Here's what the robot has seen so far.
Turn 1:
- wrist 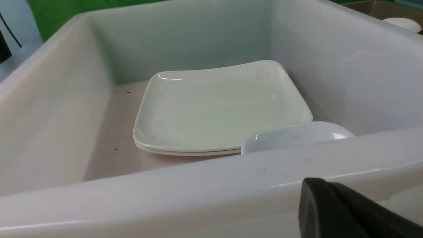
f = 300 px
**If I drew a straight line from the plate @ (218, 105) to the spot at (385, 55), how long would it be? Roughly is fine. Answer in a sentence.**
Measured point to point, the plate @ (218, 105) and the spot at (385, 55) are 24 centimeters apart.

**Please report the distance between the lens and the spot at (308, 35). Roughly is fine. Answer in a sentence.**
The range from the camera to the spot at (308, 35) is 45 centimeters.

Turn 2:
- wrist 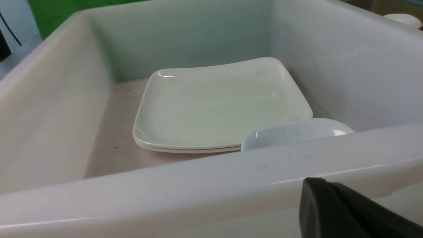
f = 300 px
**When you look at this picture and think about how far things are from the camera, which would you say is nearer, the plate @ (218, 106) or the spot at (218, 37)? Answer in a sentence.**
Looking at the plate @ (218, 106) and the spot at (218, 37), what sits nearer the lens is the plate @ (218, 106).

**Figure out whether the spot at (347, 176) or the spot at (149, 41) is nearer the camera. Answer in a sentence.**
Of the spot at (149, 41) and the spot at (347, 176), the one in front from the camera's view is the spot at (347, 176).

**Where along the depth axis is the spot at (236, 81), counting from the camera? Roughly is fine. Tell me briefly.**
The depth at the spot at (236, 81) is 52 centimeters.

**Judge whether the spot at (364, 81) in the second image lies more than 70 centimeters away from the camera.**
No.

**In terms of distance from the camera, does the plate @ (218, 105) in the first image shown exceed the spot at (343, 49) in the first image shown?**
Yes.

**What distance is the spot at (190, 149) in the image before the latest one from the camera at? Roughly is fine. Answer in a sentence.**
The distance between the lens and the spot at (190, 149) in the image before the latest one is 36 centimeters.

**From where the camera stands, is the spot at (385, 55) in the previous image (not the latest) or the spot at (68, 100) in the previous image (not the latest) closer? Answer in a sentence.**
For the spot at (385, 55) in the previous image (not the latest) versus the spot at (68, 100) in the previous image (not the latest), closer to the camera is the spot at (385, 55) in the previous image (not the latest).

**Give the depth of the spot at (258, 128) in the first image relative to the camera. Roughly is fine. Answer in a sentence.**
The picture puts the spot at (258, 128) in the first image at a depth of 41 centimeters.

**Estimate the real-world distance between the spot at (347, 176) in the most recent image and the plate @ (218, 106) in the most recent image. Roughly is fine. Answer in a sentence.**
A straight line from the spot at (347, 176) in the most recent image to the plate @ (218, 106) in the most recent image would be 32 centimeters long.

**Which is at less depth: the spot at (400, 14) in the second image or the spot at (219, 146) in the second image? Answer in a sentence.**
Comparing how far the spot at (400, 14) in the second image and the spot at (219, 146) in the second image are from the camera, the nearer is the spot at (219, 146) in the second image.

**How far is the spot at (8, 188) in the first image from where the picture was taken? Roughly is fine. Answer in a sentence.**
The spot at (8, 188) in the first image lies at roughly 25 centimeters from the camera.

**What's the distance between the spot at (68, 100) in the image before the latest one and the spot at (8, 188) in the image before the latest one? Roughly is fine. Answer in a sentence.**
The spot at (68, 100) in the image before the latest one and the spot at (8, 188) in the image before the latest one are 16 centimeters apart.

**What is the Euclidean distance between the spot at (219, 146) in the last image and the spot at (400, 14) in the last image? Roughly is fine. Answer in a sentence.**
The distance of the spot at (219, 146) in the last image from the spot at (400, 14) in the last image is about 41 centimeters.

